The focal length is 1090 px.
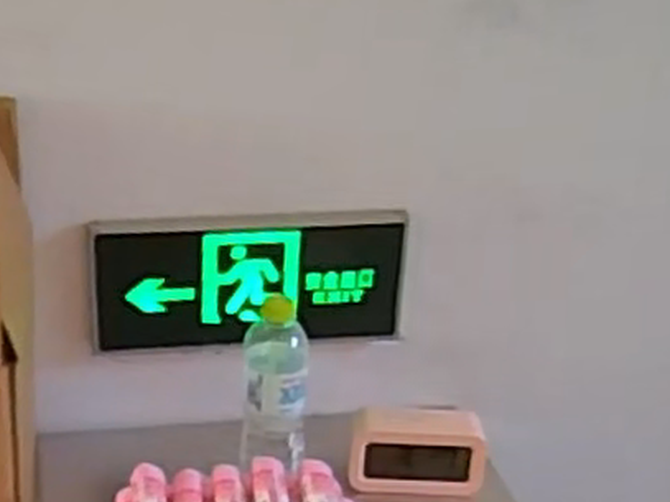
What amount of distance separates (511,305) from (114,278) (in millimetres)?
587

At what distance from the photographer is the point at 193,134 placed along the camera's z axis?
1.166 meters

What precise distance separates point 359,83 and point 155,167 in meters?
0.238

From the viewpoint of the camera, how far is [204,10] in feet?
3.714

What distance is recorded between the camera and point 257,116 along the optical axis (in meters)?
1.157

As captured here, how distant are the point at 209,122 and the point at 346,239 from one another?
0.649 ft

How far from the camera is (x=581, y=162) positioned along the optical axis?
4.682 feet

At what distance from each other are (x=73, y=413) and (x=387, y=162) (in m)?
0.451

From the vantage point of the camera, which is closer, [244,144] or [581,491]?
[244,144]

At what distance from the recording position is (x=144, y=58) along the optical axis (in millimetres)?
1149

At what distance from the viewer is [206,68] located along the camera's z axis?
1.150m

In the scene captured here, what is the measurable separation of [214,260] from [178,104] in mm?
172

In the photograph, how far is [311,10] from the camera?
1.117 m

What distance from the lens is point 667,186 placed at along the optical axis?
1.445 m

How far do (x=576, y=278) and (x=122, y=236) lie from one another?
2.146ft

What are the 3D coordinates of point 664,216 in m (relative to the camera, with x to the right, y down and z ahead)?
(0.428, -0.045, 1.462)

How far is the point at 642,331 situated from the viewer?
1.538 metres

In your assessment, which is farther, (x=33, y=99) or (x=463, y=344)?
(x=463, y=344)

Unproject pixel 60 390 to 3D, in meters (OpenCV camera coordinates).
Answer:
(-0.308, 0.157, 1.194)

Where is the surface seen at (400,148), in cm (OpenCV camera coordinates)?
(7.1, -11.1, 120.2)

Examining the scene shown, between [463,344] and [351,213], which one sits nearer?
[351,213]
